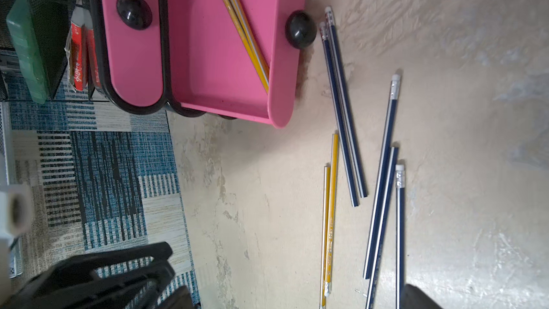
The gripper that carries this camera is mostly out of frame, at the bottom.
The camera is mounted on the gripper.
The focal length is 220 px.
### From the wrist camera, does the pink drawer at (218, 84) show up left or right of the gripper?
left

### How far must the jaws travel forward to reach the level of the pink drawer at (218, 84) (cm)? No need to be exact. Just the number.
26

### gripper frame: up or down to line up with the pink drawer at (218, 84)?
up

